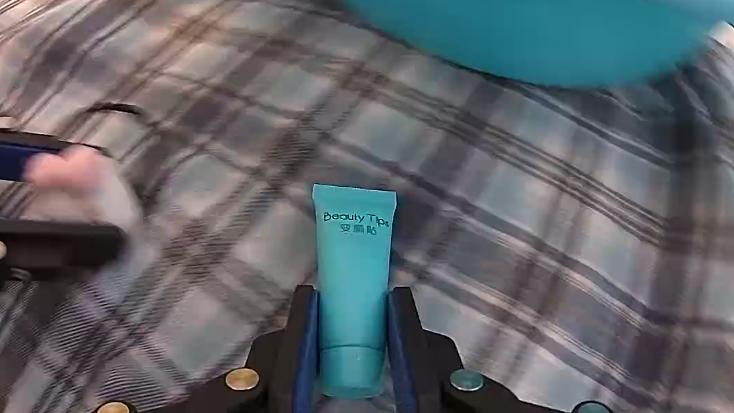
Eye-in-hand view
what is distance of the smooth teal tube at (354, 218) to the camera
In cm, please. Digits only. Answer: 13.1
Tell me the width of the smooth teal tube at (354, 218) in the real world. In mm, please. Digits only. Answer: 19
